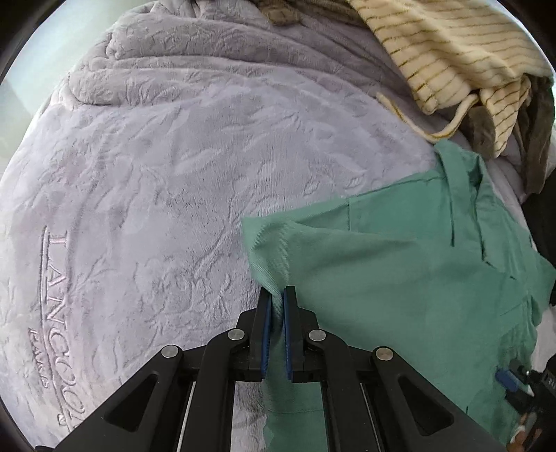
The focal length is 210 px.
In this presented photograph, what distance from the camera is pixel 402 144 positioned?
0.194 meters

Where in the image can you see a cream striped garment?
[451,52]

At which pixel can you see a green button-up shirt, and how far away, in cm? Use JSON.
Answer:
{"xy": [399, 278], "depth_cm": 14.2}

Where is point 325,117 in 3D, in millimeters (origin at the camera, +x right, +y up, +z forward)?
(50, 121, 191)

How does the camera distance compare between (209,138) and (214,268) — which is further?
(209,138)

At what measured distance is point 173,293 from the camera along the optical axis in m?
0.114

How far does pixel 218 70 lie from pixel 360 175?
0.694ft

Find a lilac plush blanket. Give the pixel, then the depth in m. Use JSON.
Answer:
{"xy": [156, 173], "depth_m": 0.144}

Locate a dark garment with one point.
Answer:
(542,216)

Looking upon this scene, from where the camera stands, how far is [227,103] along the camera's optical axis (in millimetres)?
180

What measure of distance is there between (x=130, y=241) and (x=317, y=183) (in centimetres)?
14.4

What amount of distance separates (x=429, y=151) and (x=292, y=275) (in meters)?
0.236

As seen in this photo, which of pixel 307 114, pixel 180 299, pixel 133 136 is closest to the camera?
pixel 180 299

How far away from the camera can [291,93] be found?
0.198 metres

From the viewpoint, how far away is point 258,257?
0.407 feet

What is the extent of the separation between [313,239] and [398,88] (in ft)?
0.957

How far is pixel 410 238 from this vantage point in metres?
0.153

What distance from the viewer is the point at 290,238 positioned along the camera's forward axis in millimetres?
135

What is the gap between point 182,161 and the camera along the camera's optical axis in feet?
0.495

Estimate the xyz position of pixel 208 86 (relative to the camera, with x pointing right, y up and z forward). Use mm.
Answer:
(-76, 166, 186)

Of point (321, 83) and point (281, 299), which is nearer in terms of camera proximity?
point (281, 299)
